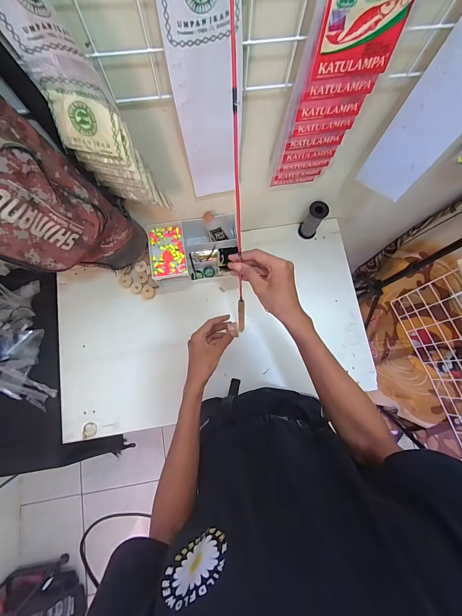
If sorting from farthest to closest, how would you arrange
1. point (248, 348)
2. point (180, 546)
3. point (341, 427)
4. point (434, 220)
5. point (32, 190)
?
point (434, 220)
point (248, 348)
point (341, 427)
point (32, 190)
point (180, 546)

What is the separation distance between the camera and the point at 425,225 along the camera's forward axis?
0.92 m

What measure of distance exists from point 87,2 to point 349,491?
0.56 metres

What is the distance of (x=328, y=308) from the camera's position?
0.78 meters

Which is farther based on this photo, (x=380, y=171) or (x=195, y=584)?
(x=380, y=171)

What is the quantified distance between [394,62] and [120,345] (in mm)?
779

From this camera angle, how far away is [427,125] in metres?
0.43

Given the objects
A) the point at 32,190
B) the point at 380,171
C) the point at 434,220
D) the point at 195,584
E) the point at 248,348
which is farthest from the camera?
the point at 434,220

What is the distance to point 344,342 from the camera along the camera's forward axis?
749 mm

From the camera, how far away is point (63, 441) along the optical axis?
679mm

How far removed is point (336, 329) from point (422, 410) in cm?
63.2

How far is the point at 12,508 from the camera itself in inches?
46.38

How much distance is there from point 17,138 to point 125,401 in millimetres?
587

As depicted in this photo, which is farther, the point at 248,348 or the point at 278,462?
the point at 248,348

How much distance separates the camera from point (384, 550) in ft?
0.69

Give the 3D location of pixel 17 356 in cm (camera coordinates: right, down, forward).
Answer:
(-54.7, 12.4, 70.9)

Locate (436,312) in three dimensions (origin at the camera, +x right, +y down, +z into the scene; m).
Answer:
(0.621, 0.012, 0.835)

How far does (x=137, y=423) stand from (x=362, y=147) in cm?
81.0

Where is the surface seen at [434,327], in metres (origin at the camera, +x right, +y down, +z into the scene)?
(0.638, 0.061, 0.867)

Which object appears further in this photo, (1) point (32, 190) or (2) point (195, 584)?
(1) point (32, 190)

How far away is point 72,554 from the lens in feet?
3.98

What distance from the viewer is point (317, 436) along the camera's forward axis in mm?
412

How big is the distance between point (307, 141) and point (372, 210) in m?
0.49
